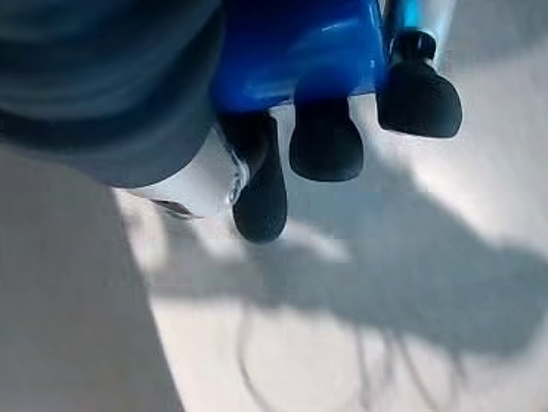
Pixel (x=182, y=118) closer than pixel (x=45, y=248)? yes
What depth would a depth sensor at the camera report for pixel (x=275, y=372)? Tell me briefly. 500 mm.
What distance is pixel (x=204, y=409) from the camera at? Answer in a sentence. It's roughly 516 mm from the lens.
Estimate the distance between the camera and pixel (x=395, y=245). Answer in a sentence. It's about 467 mm away.
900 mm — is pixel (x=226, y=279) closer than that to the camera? yes
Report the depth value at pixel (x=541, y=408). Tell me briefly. Around 472 mm.
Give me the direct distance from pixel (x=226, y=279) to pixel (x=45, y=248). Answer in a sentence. The distance is about 200 mm.
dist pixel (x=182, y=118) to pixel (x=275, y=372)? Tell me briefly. Close to 462 mm.
